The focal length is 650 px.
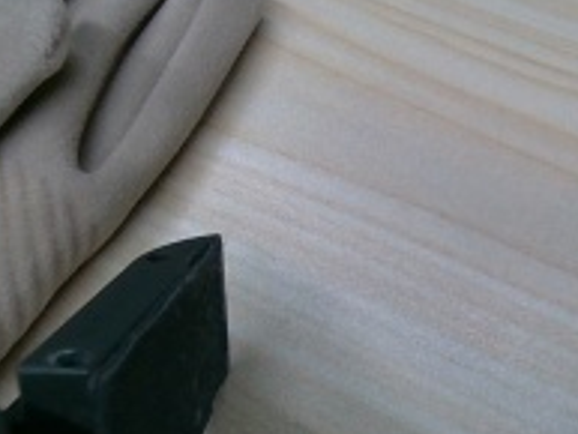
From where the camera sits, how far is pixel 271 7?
148 millimetres

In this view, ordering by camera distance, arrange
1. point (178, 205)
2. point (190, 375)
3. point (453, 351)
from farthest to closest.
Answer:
point (178, 205), point (453, 351), point (190, 375)

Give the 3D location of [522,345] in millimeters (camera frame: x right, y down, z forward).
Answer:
(38, 21, 100)

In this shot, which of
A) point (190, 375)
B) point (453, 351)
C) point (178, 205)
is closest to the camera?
point (190, 375)

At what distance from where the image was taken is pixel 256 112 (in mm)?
134

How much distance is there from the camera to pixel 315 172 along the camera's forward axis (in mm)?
124

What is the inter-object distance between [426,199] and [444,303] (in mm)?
21

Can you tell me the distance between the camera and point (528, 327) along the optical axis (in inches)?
4.01

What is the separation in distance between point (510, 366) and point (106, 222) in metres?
0.075

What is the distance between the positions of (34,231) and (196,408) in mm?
53

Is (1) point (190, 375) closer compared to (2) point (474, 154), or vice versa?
(1) point (190, 375)

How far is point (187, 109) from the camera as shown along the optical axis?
13.3cm

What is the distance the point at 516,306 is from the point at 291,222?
0.042 metres

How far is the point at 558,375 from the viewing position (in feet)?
0.318

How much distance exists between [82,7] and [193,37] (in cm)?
2.3

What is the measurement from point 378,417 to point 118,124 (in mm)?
75

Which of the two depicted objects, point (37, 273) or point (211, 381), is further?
point (37, 273)

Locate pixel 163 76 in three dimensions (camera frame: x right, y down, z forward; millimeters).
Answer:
(-24, -28, 137)

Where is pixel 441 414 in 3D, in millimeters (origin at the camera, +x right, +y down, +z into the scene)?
(24, 31, 98)

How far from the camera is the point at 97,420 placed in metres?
0.062

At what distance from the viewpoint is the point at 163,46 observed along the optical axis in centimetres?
13.8

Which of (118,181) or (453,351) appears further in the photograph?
(118,181)

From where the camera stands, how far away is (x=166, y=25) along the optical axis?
0.460 feet
